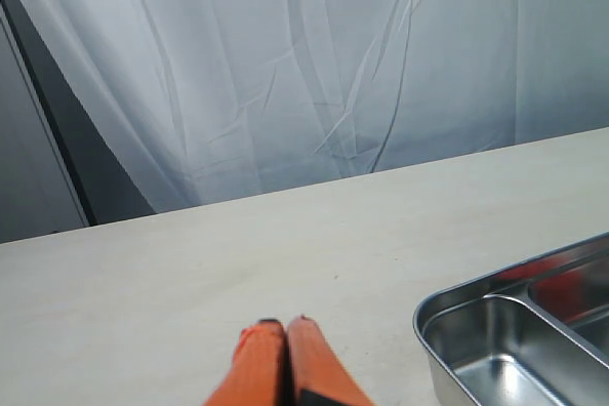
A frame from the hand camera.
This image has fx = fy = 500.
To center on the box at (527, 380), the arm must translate right.
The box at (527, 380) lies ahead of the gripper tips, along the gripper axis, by 7in.
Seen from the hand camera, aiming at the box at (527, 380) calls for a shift down.
